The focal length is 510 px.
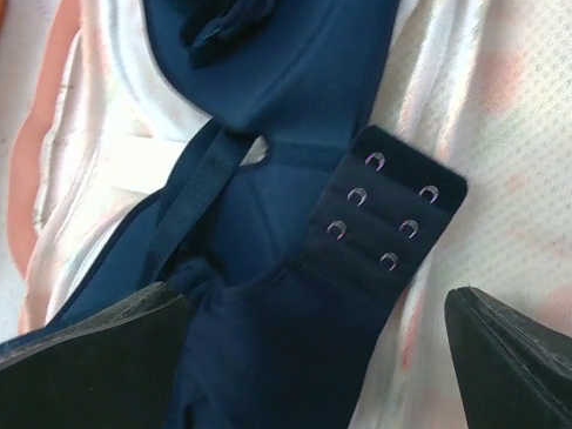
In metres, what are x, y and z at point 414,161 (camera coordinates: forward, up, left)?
(0.153, 0.016, -0.039)

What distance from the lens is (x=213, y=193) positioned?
184 mm

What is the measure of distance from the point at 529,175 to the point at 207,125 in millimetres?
114

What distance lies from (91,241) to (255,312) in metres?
0.14

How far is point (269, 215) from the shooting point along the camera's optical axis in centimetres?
17.1

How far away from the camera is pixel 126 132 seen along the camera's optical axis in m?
0.26

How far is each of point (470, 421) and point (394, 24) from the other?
0.12m

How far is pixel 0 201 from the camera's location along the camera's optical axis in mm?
320

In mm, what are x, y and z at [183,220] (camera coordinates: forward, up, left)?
(187, -2, 36)

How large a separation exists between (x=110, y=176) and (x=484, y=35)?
0.18m

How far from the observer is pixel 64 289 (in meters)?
0.28

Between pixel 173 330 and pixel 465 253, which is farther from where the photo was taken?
pixel 465 253

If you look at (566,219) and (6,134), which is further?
(6,134)

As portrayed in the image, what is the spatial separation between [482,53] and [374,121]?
0.04 metres

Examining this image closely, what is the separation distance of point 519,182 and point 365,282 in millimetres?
60

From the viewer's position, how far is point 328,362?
0.16 m

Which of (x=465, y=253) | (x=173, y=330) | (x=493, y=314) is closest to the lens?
(x=493, y=314)

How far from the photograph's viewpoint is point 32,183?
11.98 inches

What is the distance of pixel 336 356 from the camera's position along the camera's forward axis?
0.16 meters

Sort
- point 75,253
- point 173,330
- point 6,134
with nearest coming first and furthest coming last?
point 173,330 → point 75,253 → point 6,134

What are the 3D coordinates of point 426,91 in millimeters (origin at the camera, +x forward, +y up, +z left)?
(177, 43, -50)

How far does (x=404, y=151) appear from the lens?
0.504 feet

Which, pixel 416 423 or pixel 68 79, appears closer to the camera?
pixel 416 423
